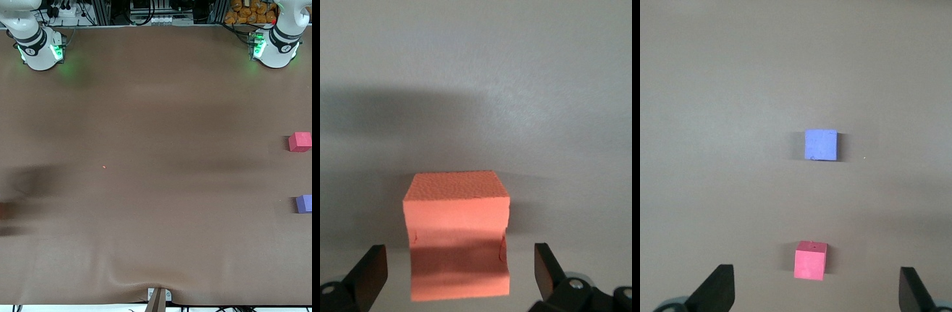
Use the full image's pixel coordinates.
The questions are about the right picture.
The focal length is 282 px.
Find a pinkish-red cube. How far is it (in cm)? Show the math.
Pixel: (810, 260)
Edges: (808, 279), (812, 241)
Span in the image = √((812 - 808)² + (279 - 241)²) = 38 px
True span ≈ 7.9 cm
Distance from the camera = focal length · true span / span in the image = 282 · 7.9 / 38 = 58.6 cm
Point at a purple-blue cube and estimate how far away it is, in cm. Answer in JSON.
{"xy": [821, 145], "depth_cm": 54.5}
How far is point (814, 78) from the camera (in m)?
0.59
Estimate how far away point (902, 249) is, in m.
0.62
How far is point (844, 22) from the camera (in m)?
0.58
